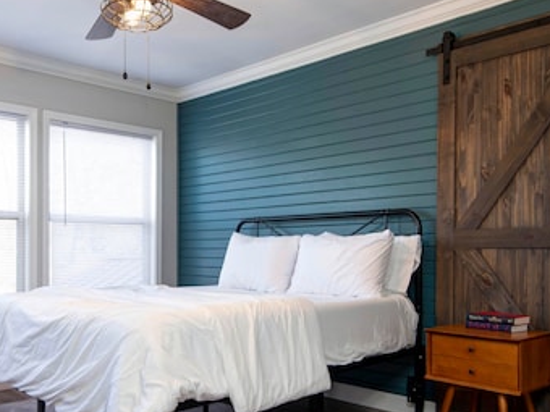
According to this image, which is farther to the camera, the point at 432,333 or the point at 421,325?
the point at 421,325

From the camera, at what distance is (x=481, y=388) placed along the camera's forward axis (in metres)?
3.05

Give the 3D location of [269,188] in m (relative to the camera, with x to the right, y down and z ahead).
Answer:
(-0.06, -0.15, 4.98)

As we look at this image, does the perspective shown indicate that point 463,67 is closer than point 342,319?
No

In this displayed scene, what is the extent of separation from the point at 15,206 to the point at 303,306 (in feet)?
9.47

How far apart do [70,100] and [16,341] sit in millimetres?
2838

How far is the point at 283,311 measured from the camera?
9.06ft

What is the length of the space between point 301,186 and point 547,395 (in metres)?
2.29

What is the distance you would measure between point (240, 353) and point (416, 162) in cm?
219

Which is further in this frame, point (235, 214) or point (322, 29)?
point (235, 214)

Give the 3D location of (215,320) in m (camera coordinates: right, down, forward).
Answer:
(-0.26, 0.50, 2.41)

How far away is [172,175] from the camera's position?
581 cm

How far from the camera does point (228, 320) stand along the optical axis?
2460mm

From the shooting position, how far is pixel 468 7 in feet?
12.9

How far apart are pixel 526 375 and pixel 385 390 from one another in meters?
1.26

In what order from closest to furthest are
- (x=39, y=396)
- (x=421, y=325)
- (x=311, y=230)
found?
(x=39, y=396) < (x=421, y=325) < (x=311, y=230)

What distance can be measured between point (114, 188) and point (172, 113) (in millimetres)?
1086

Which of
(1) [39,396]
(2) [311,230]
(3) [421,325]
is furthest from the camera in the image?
(2) [311,230]

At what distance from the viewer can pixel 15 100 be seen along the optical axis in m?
4.55

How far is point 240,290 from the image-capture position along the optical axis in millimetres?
4201

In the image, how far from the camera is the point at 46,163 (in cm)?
469

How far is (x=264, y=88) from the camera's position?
16.8 feet

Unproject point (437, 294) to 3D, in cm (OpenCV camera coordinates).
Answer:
(105, 60, 384)
